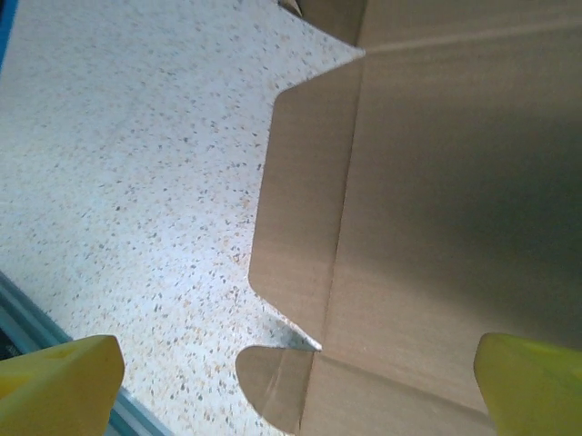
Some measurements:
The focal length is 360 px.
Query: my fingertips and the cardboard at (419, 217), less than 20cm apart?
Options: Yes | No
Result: Yes
